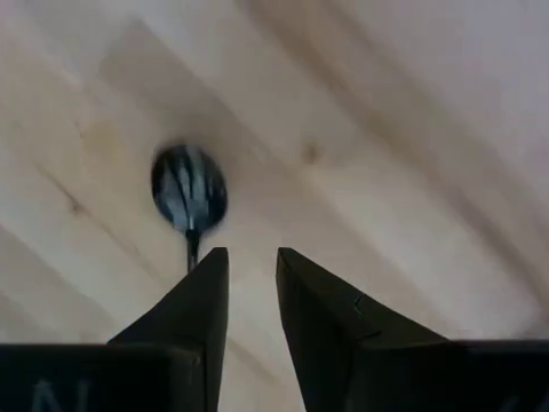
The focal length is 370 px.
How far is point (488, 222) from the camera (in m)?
0.153
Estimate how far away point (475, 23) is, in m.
0.128
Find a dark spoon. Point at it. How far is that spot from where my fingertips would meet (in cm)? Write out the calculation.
Where the fingertips would meet: at (260, 265), depth ~ 10.9 cm
Dark spoon: at (189, 190), depth ~ 16.0 cm
Forward = object depth - fingertip depth = 16.0 - 10.9 = 5.1 cm
Right of the fingertips ~ -2.6 cm
Down from the fingertips ~ -2.4 cm
Distance = sqrt(forward**2 + right**2 + down**2) = sqrt(5.1**2 + (-2.6)**2 + (-2.4)**2) = 6.2 cm
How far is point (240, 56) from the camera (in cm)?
14.7
